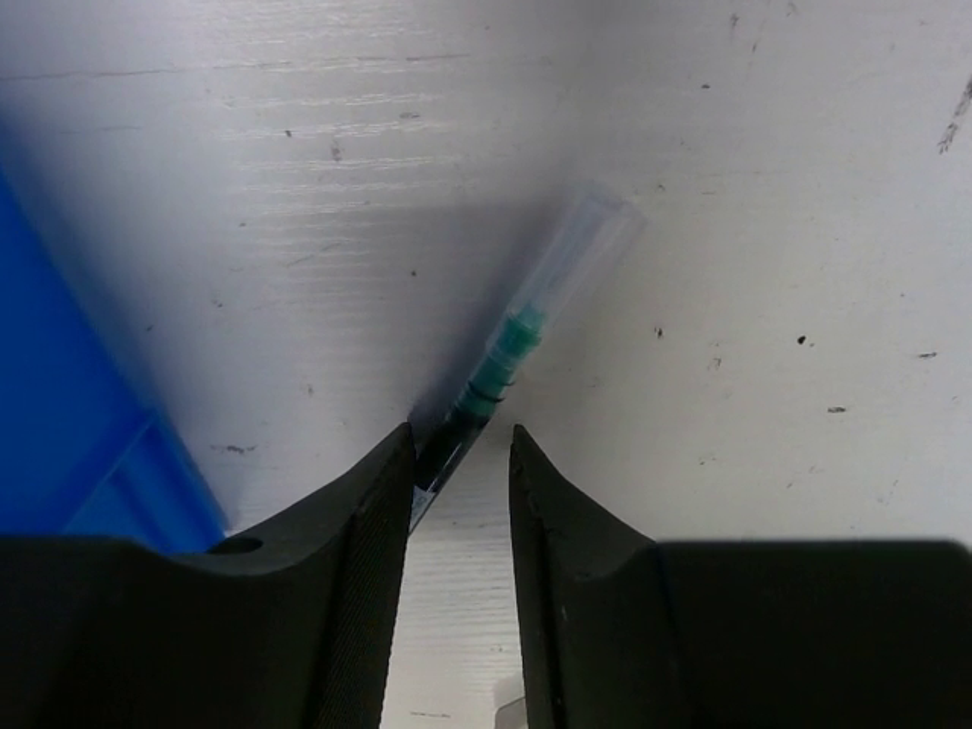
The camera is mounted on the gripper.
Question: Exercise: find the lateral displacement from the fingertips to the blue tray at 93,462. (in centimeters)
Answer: 7.6 centimeters to the left or so.

